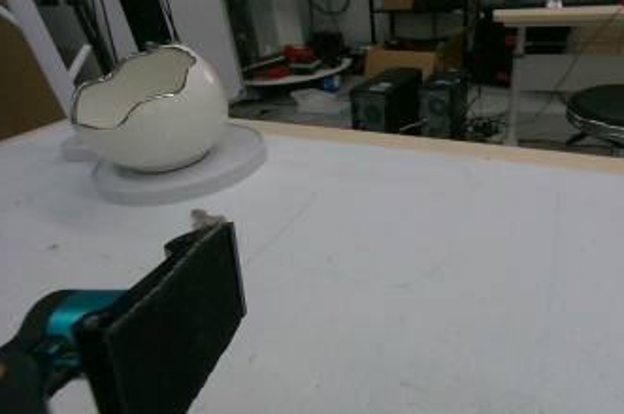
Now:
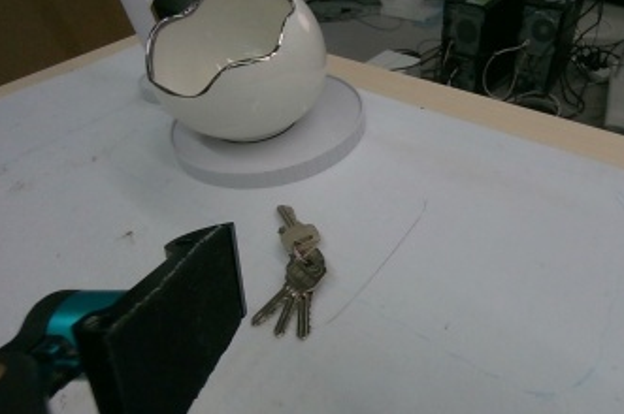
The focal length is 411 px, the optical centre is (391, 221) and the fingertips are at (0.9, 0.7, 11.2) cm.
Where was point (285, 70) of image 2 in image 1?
[192, 108]
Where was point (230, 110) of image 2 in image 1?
[146, 139]
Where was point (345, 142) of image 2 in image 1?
[249, 161]
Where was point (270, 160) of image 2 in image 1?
[184, 180]
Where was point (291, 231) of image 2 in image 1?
[202, 221]
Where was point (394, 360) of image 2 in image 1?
[288, 286]
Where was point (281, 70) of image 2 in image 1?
[189, 107]
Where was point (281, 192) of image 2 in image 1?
[195, 202]
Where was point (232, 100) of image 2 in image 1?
[147, 130]
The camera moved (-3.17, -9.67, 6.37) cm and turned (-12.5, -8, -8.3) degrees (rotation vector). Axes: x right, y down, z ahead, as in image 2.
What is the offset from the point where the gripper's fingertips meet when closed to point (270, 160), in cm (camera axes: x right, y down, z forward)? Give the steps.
In image 1: (184, 180)
Lens distortion: small
Corrected for the turn = (184, 180) rotated by (12.5, 8, 8.3) degrees = (257, 65)
Shift in y = 65 - 160 = -95 px
Pixels from centre = 65 - 221 = -156 px
Depth = (focal length · move down - pixels from centre · move ahead) / shift = (411 · (-9.67) - (-156) · 6.37) / (-95) = (-3974.37 - (-993.72)) / (-95) = -2980.65 / (-95) = 31.4 cm
Right of the camera = (x - centre x) · depth / focal length = (270 - 391) · 31.4 / 411 = -9.2 cm
Down from the camera = (y - centre y) · depth / focal length = (160 - 221) · 31.4 / 411 = -4.7 cm
From the fingertips = (right, down, depth) - fingertips = (-9.2, -4.7, 31.4) - (0.9, 0.7, 11.2) = (-10.1, -5.4, 20.2) cm
Is that point where the fingertips would close? no
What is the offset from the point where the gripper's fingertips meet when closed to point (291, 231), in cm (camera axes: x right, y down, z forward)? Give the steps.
In image 1: (202, 221)
Lens distortion: small
Corrected for the turn = (202, 221) rotated by (12.5, 8, 8.3) degrees = (272, 109)
Shift in y = 109 - 231 = -122 px
Pixels from centre = 109 - 221 = -112 px
Depth = (focal length · move down - pixels from centre · move ahead) / shift = (411 · (-9.67) - (-112) · 6.37) / (-122) = (-3974.37 - (-713.44)) / (-122) = -3260.93 / (-122) = 26.7 cm
Right of the camera = (x - centre x) · depth / focal length = (291 - 391) · 26.7 / 411 = -6.5 cm
Down from the camera = (y - centre y) · depth / focal length = (231 - 221) · 26.7 / 411 = 0.6 cm
From the fingertips = (right, down, depth) - fingertips = (-6.5, 0.6, 26.7) - (0.9, 0.7, 11.2) = (-7.4, -0.1, 15.5) cm
Is that point where the fingertips would close? no
